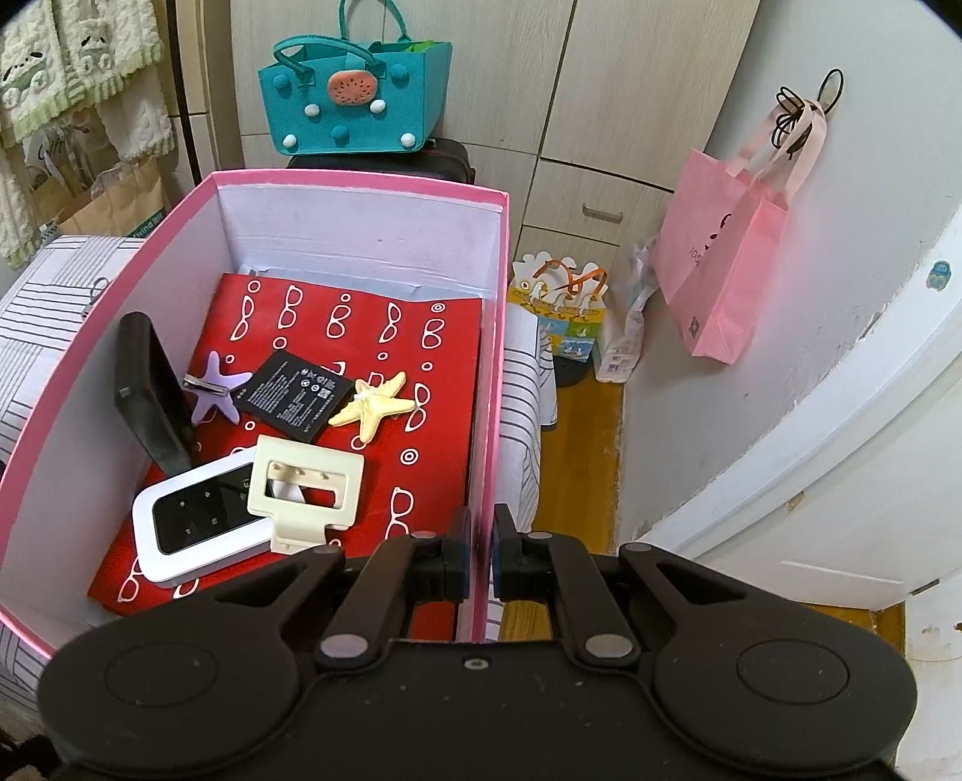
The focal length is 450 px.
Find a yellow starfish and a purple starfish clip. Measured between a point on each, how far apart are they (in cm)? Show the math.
Yellow starfish: at (373, 406), depth ≈ 24.9 cm
Purple starfish clip: at (217, 385), depth ≈ 25.9 cm
Difference in the image plane ≈ 11.3 cm
Depth difference = 25.9 − 24.9 = 1.0 cm
Total distance = √(difference in the image plane² + depth difference²) = √(11.3² + 1.0²) = 11.3 cm
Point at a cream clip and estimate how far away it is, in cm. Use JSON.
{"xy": [307, 493], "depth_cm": 21.7}
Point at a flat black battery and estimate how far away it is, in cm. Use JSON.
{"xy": [295, 397], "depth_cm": 26.4}
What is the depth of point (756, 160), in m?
0.528
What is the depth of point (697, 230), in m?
0.667
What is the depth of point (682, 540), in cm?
80.7
